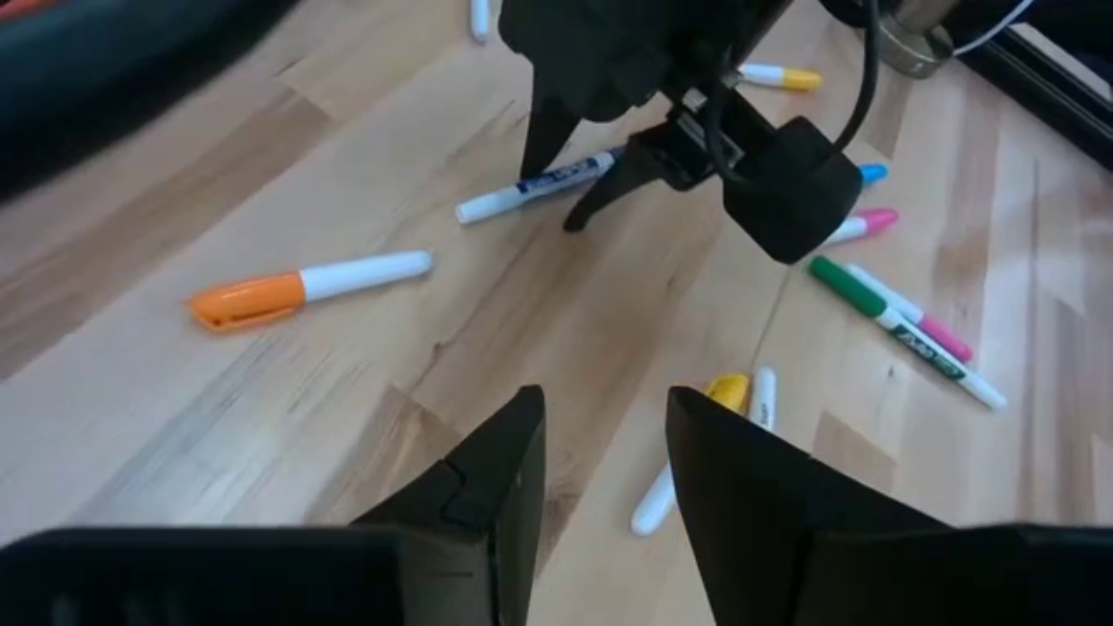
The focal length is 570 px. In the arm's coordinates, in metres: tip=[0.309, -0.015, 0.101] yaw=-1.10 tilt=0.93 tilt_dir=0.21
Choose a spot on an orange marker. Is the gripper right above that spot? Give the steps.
Orange marker: at (230, 306)
Where the gripper would land: (490, 525)
Error right in the picture ≈ -0.100 m
Error up in the picture ≈ 0.066 m
Picture right, in the arm's axes = (cos(yaw), sin(yaw)) = (cos(-1.10), sin(-1.10)) = (0.454, -0.891)
Picture up, in the arm's axes = (-sin(yaw), cos(yaw)) = (0.891, 0.454)
Move = error right * picture right + error up * picture up = -0.100 * (0.454, -0.891) + 0.066 * (0.891, 0.454) = (0.013, 0.119) m
Target = tip + move = (0.309, -0.015) + (0.013, 0.119) = (0.322, 0.104) m
Length of the move = sqrt(0.013^2 + 0.119^2) = 0.120 m
Lined up (within 0.02 m)? 0.120 >= 0.02, so no
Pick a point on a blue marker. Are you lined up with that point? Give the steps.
Blue marker: at (566, 176)
Where the gripper would land: (490, 525)
Error right in the picture ≈ 0.024 m
Error up in the picture ≈ 0.162 m
Picture right, in the arm's axes = (cos(yaw), sin(yaw)) = (cos(-1.10), sin(-1.10)) = (0.454, -0.891)
Picture up, in the arm's axes = (-sin(yaw), cos(yaw)) = (0.891, 0.454)
Move = error right * picture right + error up * picture up = 0.024 * (0.454, -0.891) + 0.162 * (0.891, 0.454) = (0.155, 0.052) m
Target = tip + move = (0.309, -0.015) + (0.155, 0.052) = (0.464, 0.037) m
Length of the move = sqrt(0.155^2 + 0.052^2) = 0.163 m
Lined up (within 0.02 m)? 0.163 >= 0.02, so no
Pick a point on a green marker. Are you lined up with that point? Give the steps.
Green marker: at (872, 305)
Where the gripper would land: (490, 525)
Error right in the picture ≈ 0.206 m
Error up in the picture ≈ 0.126 m
Picture right, in the arm's axes = (cos(yaw), sin(yaw)) = (cos(-1.10), sin(-1.10)) = (0.454, -0.891)
Picture up, in the arm's axes = (-sin(yaw), cos(yaw)) = (0.891, 0.454)
Move = error right * picture right + error up * picture up = 0.206 * (0.454, -0.891) + 0.126 * (0.891, 0.454) = (0.206, -0.126) m
Target = tip + move = (0.309, -0.015) + (0.206, -0.126) = (0.515, -0.141) m
Length of the move = sqrt(0.206^2 + (-0.126)^2) = 0.241 m
Lined up (within 0.02 m)? 0.241 >= 0.02, so no
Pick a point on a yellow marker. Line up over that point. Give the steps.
Yellow marker: at (762, 75)
Where the gripper would land: (490, 525)
Error right in the picture ≈ 0.164 m
Error up in the picture ≈ 0.297 m
Picture right, in the arm's axes = (cos(yaw), sin(yaw)) = (cos(-1.10), sin(-1.10)) = (0.454, -0.891)
Picture up, in the arm's axes = (-sin(yaw), cos(yaw)) = (0.891, 0.454)
Move = error right * picture right + error up * picture up = 0.164 * (0.454, -0.891) + 0.297 * (0.891, 0.454) = (0.339, -0.011) m
Target = tip + move = (0.309, -0.015) + (0.339, -0.011) = (0.648, -0.026) m
Length of the move = sqrt(0.339^2 + (-0.011)^2) = 0.339 m
Lined up to begin with (within 0.02 m)? 0.339 >= 0.02, so no
